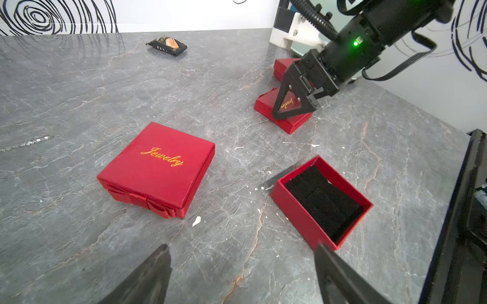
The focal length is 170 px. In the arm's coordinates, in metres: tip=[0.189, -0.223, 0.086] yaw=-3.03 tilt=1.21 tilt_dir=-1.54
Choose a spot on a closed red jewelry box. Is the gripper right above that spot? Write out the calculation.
Closed red jewelry box: pixel (158, 168)
Where the gripper would land: (223, 276)
Error right in the picture ≈ -0.076 m
Error up in the picture ≈ 0.079 m
Picture right, in the arm's axes = (cos(yaw), sin(yaw)) = (cos(-3.03), sin(-3.03)) = (-0.994, -0.111)
Picture up, in the arm's axes = (-sin(yaw), cos(yaw)) = (0.111, -0.994)
Move = error right * picture right + error up * picture up = -0.076 * (-0.994, -0.111) + 0.079 * (0.111, -0.994) = (0.084, -0.070) m
Target = tip + move = (0.189, -0.223) + (0.084, -0.070) = (0.273, -0.293) m
Distance to move = sqrt(0.084^2 + (-0.070)^2) = 0.109 m
Lined up (within 0.02 m)? 0.109 >= 0.02, so no
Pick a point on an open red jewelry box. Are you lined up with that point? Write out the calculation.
Open red jewelry box: pixel (321, 200)
Where the gripper would land: (223, 276)
Error right in the picture ≈ 0.115 m
Error up in the picture ≈ 0.075 m
Picture right, in the arm's axes = (cos(yaw), sin(yaw)) = (cos(-3.03), sin(-3.03)) = (-0.994, -0.111)
Picture up, in the arm's axes = (-sin(yaw), cos(yaw)) = (0.111, -0.994)
Move = error right * picture right + error up * picture up = 0.115 * (-0.994, -0.111) + 0.075 * (0.111, -0.994) = (-0.106, -0.087) m
Target = tip + move = (0.189, -0.223) + (-0.106, -0.087) = (0.083, -0.310) m
Distance to move = sqrt((-0.106)^2 + (-0.087)^2) = 0.137 m
Lined up (within 0.02 m)? 0.137 >= 0.02, so no
